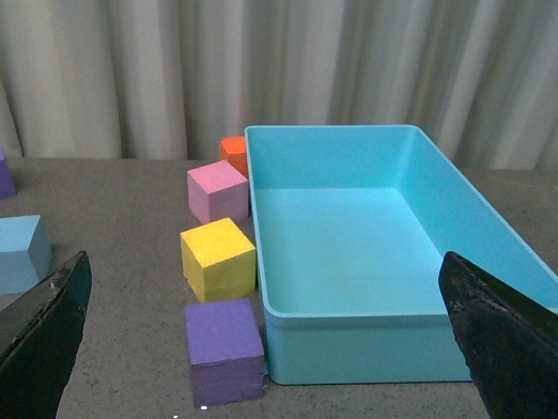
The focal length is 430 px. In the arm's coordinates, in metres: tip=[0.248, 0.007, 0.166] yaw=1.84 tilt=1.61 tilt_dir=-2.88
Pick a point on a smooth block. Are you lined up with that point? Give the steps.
Smooth block: at (11, 253)
Spot straight below the gripper: below the picture
Gap right in the picture ≈ -0.229 m
Gap up in the picture ≈ 0.261 m
Picture right, in the arm's axes = (cos(yaw), sin(yaw)) = (cos(1.84), sin(1.84)) = (-0.266, 0.964)
Picture up, in the arm's axes = (-sin(yaw), cos(yaw)) = (-0.964, -0.266)
Move = gap right × picture right + gap up × picture up = -0.229 × (-0.266, 0.964) + 0.261 × (-0.964, -0.266) = (-0.191, -0.290) m
Target = tip + move = (0.248, 0.007) + (-0.191, -0.290) = (0.057, -0.283) m
Distance to move = √((-0.191)² + (-0.290)²) = 0.347 m
Lined up (within 0.02 m)? 0.347 ≥ 0.02, so no
